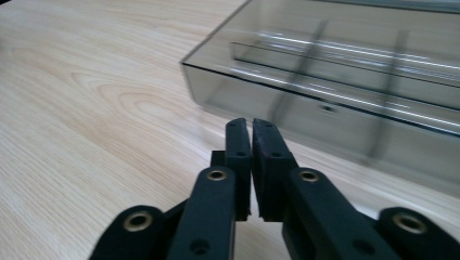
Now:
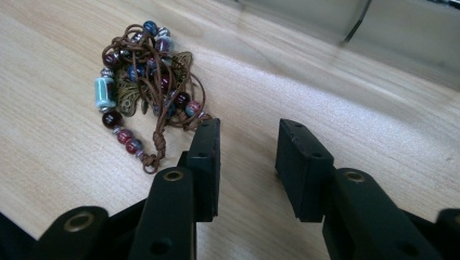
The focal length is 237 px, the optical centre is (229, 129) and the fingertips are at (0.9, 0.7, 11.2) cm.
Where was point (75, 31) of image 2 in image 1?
[131, 147]
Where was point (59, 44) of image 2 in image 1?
[115, 157]
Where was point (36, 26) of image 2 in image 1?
[100, 142]
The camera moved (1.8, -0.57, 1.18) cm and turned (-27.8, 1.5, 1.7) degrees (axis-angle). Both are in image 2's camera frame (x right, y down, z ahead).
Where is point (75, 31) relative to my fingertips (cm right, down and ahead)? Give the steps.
Same point in image 1: (131, 147)
Lens distortion: small
Without the rotation = (131, 147) rotated by (27.8, -1.5, -1.7) degrees = (114, 29)
Parallax in x = 114 - 75 = 39 px
Pixels from centre = 114 - 229 = -115 px
Depth = (focal length × move right - pixels from centre × move ahead) / parallax = (237 × 1.8 - (-115) × 1.18) / 39 = (426.6 - (-135.7)) / 39 = 562.3 / 39 = 14.4 cm
Right of the camera ≈ -9.5 cm
Down from the camera ≈ -6.0 cm
From the fingertips = (right, down, depth) - fingertips = (-9.5, -6.0, 14.4) - (0.9, 0.7, 11.2) = (-10.4, -6.7, 3.2) cm
Would the fingertips close on that exact spot? no
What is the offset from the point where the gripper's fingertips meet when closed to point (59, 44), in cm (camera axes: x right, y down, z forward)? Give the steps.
Same point in image 1: (115, 157)
Lens distortion: small
Without the rotation = (115, 157) rotated by (27.8, -1.5, -1.7) degrees = (99, 41)
Parallax in x = 99 - 59 = 40 px
Pixels from centre = 99 - 229 = -130 px
Depth = (focal length × move right - pixels from centre × move ahead) / parallax = (237 × 1.8 - (-130) × 1.18) / 40 = (426.6 - (-153.4)) / 40 = 580 / 40 = 14.5 cm
Right of the camera ≈ -10.6 cm
Down from the camera ≈ -5.3 cm
From the fingertips = (right, down, depth) - fingertips = (-10.6, -5.3, 14.5) - (0.9, 0.7, 11.2) = (-11.5, -6.0, 3.3) cm
Would the fingertips close on that exact spot? no
